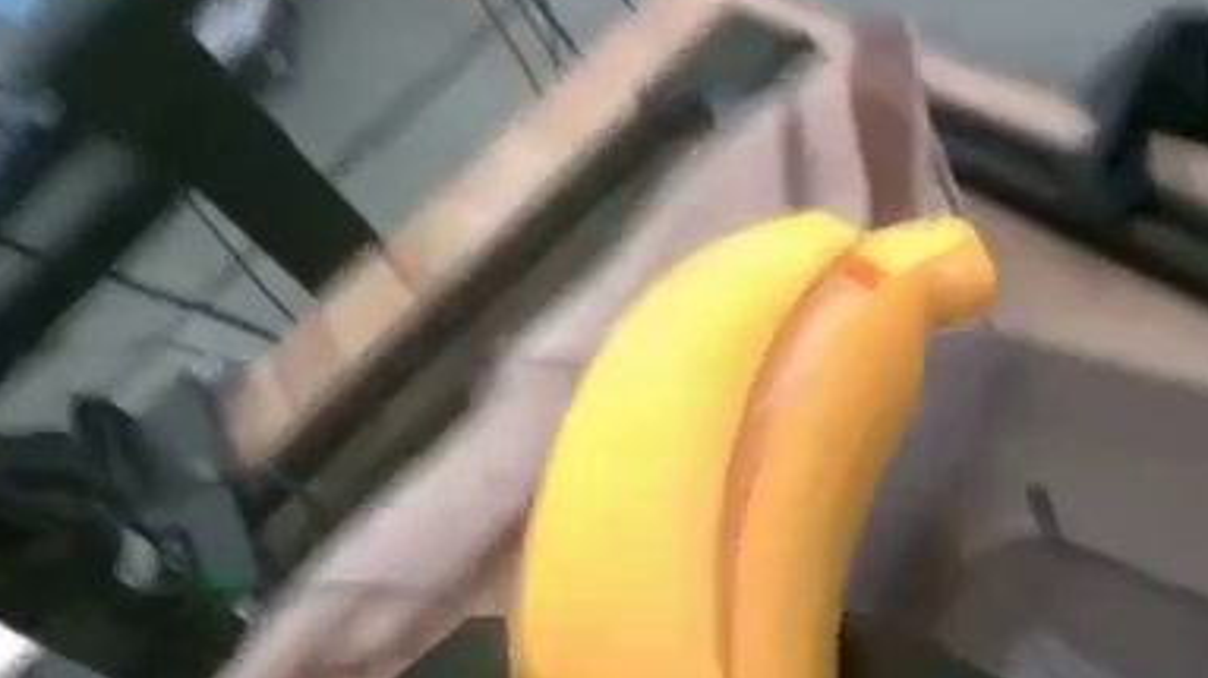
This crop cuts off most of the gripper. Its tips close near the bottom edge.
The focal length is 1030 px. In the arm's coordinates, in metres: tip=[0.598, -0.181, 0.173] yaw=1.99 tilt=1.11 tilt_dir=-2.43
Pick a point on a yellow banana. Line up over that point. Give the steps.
Yellow banana: pixel (733, 629)
Where the gripper would land: (674, 652)
Gap right in the picture: about 0.011 m
Gap up in the picture: about -0.006 m (measured parallel to the ground, though from here the point appears above the landing spot)
Picture right, in the arm's axes = (cos(yaw), sin(yaw)) = (cos(1.99), sin(1.99)) = (-0.407, 0.913)
Picture up, in the arm's axes = (-sin(yaw), cos(yaw)) = (-0.913, -0.407)
Move = gap right * picture right + gap up * picture up = 0.011 * (-0.407, 0.913) + (-0.006) * (-0.913, -0.407) = (0.001, 0.012) m
New position = tip + move = (0.598, -0.181) + (0.001, 0.012) = (0.599, -0.169) m
Distance to move = sqrt(0.001^2 + 0.012^2) = 0.012 m
Lined up to begin with (within 0.02 m)? 0.012 < 0.02, so yes
